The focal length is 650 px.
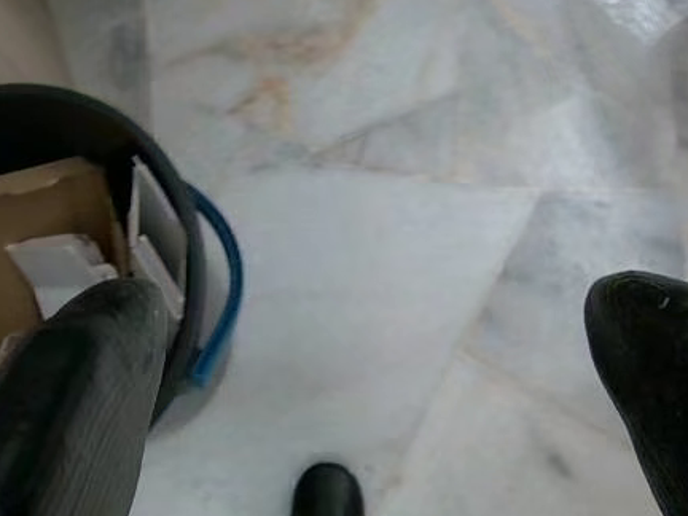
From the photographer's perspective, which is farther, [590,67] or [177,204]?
[590,67]

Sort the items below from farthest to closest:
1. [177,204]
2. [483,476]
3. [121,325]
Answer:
[483,476], [177,204], [121,325]

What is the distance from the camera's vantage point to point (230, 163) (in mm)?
707

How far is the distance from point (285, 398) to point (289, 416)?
17mm

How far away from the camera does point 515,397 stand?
641mm

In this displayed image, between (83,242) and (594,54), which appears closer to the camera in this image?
(83,242)

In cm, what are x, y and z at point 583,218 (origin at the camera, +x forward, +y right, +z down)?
(68.2, 24.3, -4.0)

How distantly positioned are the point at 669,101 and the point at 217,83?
48.8 centimetres

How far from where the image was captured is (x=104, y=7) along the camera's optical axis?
775 mm

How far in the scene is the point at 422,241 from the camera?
0.68 meters

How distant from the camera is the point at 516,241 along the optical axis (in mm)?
678

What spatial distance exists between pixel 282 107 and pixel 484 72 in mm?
225

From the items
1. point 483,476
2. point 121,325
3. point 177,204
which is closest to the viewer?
point 121,325

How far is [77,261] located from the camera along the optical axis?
0.51 metres

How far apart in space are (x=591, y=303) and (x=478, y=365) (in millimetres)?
563

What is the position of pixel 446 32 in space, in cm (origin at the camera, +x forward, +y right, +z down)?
(73.4, 11.4, -25.2)

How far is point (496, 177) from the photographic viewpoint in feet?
2.28

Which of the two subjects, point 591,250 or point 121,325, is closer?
point 121,325

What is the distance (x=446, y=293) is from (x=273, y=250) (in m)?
0.18

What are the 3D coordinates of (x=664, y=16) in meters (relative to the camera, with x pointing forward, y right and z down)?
(0.731, 0.347, -0.262)

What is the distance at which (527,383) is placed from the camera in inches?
25.36

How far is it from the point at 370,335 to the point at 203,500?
0.757ft

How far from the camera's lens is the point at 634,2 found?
0.74m
